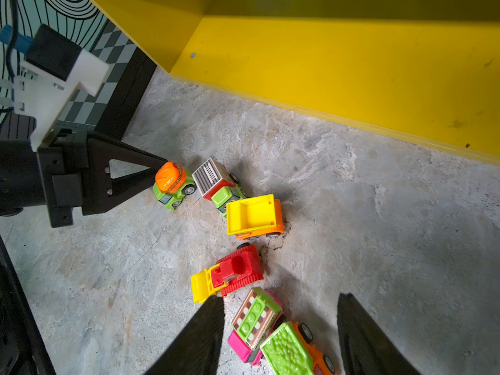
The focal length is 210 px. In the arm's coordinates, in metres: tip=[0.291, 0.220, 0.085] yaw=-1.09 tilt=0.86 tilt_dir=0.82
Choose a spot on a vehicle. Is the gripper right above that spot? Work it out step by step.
Vehicle: at (174, 185)
Going straight down, the gripper lands at: (314, 287)
Offset right in the image ≈ -0.141 m
Offset up in the image ≈ 0.088 m
Image right, in the arm's axes = (cos(yaw), sin(yaw)) = (cos(-1.09), sin(-1.09)) = (0.462, -0.887)
Image up, in the arm's axes = (-sin(yaw), cos(yaw)) = (0.887, 0.462)
Move = offset right × image right + offset up × image up = -0.141 × (0.462, -0.887) + 0.088 × (0.887, 0.462) = (0.013, 0.166) m
New position = tip + move = (0.291, 0.220) + (0.013, 0.166) = (0.304, 0.386) m
Length of the move = √(0.013² + 0.166²) = 0.167 m
Lined up (within 0.02 m)? 0.167 ≥ 0.02, so no
